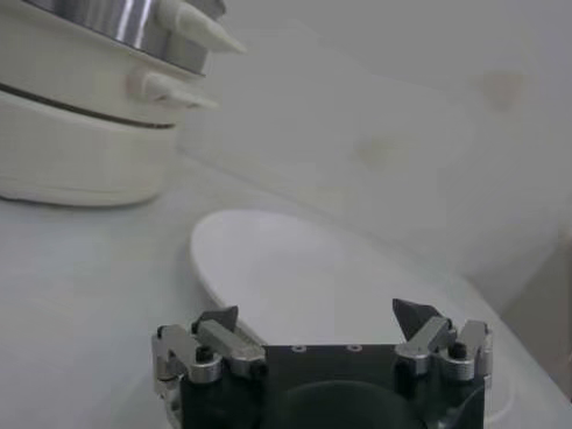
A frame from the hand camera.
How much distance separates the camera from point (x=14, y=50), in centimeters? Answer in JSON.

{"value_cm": 27.8}

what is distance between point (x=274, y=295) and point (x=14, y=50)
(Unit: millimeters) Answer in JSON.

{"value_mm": 268}

